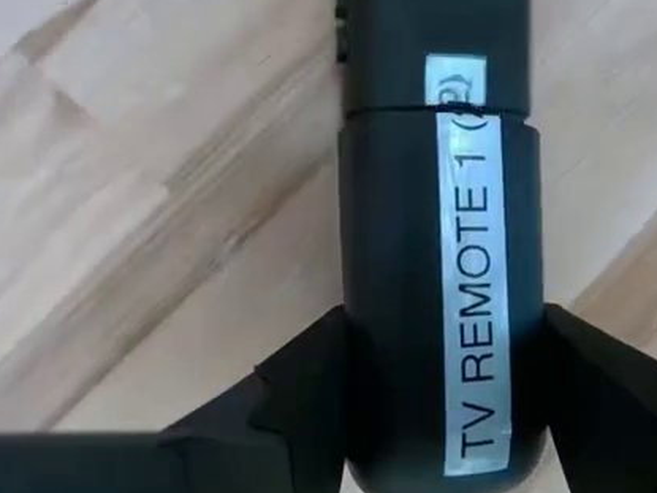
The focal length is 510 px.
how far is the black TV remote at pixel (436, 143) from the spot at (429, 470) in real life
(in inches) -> I'd say 2.2 in.
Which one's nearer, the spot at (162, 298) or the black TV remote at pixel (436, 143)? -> The black TV remote at pixel (436, 143) is in front.
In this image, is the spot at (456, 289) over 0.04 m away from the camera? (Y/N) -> Y
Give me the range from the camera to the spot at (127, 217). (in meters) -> Approximately 0.121 m.
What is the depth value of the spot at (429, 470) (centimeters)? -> 8.7 cm.
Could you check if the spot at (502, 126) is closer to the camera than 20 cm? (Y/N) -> Y
